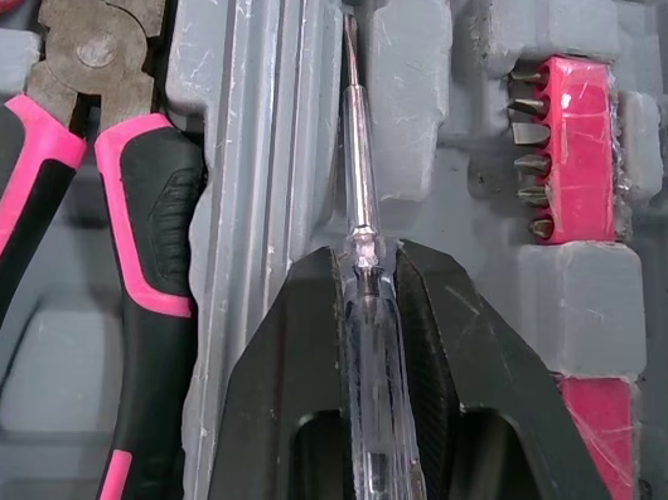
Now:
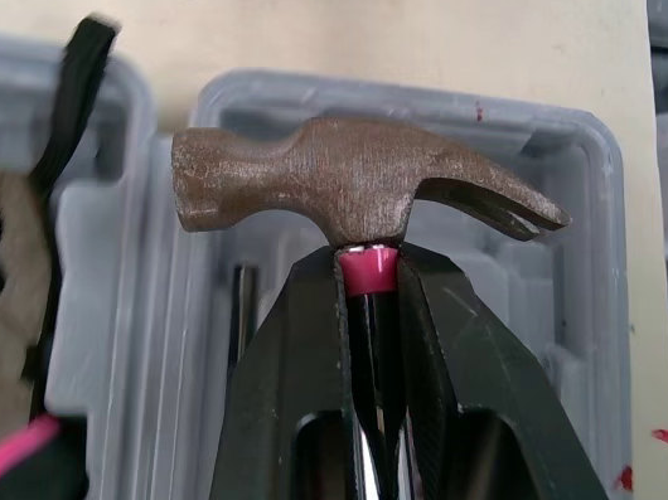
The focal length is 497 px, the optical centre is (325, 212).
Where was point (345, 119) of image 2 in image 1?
out of view
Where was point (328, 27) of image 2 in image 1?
out of view
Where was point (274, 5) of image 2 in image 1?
out of view
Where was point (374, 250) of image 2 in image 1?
moved
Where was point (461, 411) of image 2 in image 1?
on the gripper
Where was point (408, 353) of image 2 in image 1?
on the gripper
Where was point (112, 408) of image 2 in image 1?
[233, 97]
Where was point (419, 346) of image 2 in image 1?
on the gripper
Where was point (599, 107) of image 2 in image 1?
out of view
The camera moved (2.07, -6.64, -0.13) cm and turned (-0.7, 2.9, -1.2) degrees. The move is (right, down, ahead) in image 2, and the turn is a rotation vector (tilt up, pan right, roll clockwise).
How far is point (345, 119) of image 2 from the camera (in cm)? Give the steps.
Match in image 1: out of view, so can't triangulate
Depth ≈ 9.5 cm
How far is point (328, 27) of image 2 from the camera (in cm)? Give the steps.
Match in image 1: out of view, so can't triangulate
Depth ≈ 14.0 cm
